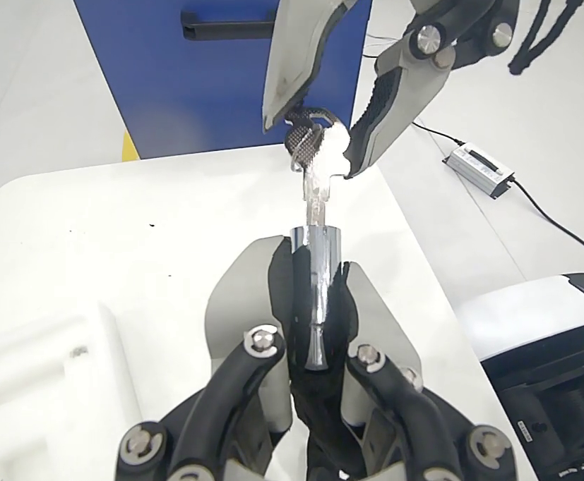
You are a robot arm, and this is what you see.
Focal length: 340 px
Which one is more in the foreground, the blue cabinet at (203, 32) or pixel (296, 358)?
pixel (296, 358)

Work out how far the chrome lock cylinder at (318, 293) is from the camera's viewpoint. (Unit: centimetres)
~11.4cm

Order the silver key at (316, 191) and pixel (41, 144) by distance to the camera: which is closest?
the silver key at (316, 191)

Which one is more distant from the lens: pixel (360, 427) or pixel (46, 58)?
pixel (46, 58)

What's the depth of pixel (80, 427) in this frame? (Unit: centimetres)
~29.7cm

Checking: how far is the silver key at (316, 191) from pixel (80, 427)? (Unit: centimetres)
~32.2cm

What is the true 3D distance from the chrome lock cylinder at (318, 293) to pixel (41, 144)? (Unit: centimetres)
~180.4cm

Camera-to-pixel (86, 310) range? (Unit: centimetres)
~36.5cm

